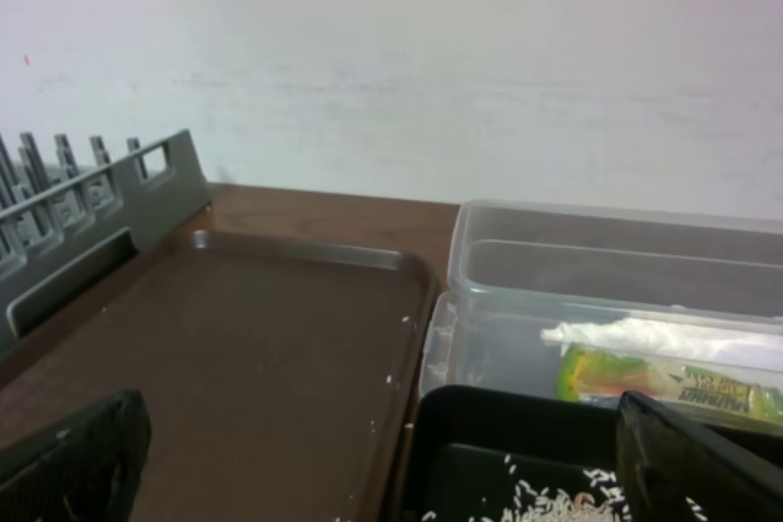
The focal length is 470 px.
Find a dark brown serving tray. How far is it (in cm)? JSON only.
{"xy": [260, 328], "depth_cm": 39.1}
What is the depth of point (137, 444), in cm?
9.2
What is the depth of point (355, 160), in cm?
62.2
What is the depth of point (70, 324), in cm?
39.5
